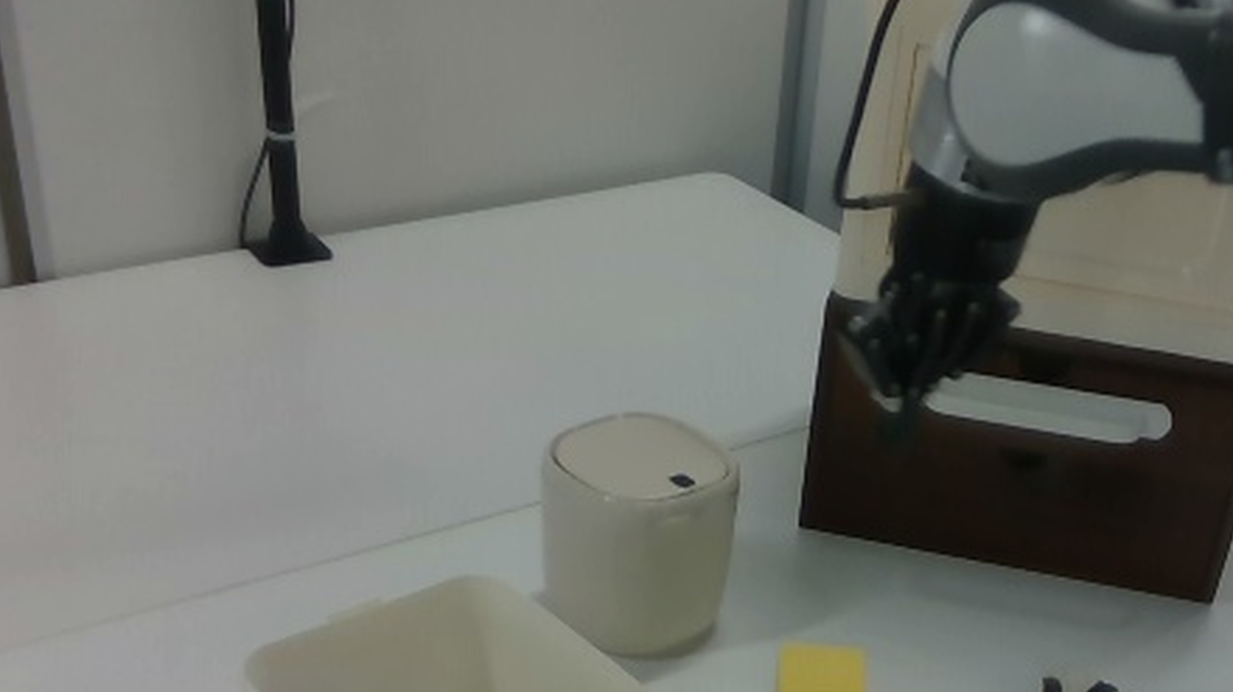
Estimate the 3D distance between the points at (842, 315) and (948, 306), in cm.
6.0
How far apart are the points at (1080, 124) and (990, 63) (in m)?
0.05
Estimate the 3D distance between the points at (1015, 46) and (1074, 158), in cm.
5.3
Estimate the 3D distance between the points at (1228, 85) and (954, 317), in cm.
30.9
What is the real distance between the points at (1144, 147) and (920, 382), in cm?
30.8
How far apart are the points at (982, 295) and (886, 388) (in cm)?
7.6
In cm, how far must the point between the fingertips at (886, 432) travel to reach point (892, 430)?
1.9
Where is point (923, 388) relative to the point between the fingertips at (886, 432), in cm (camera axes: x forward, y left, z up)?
-2.8, -1.9, 2.4
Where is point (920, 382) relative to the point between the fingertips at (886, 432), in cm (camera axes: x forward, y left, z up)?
-2.8, -1.8, 2.7
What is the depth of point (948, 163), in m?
0.88
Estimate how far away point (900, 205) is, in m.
0.93
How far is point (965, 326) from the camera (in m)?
0.98
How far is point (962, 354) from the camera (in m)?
1.00
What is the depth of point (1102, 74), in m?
0.70
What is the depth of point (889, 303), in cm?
94.1
